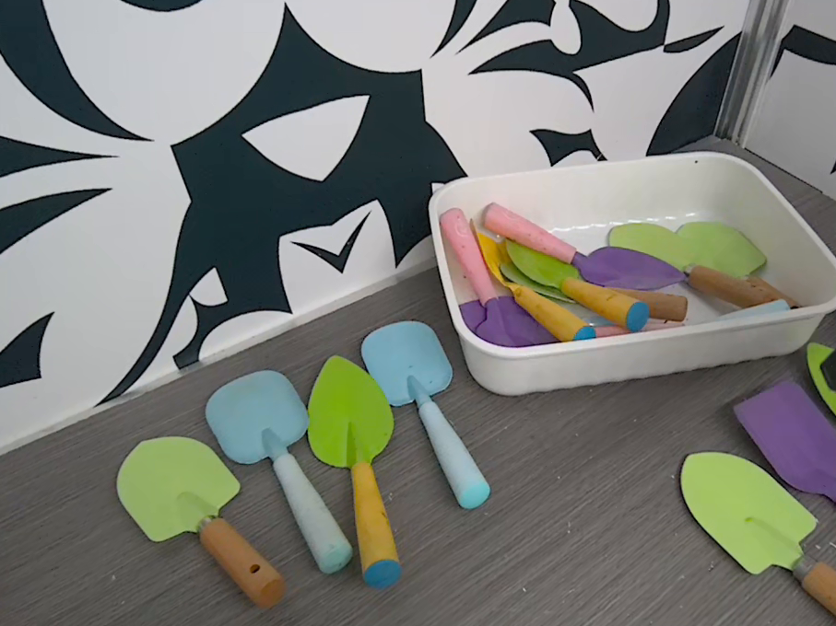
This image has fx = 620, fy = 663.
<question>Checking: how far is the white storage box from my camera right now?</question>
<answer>0.672 m</answer>
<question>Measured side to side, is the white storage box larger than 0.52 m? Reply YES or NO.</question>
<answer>NO</answer>
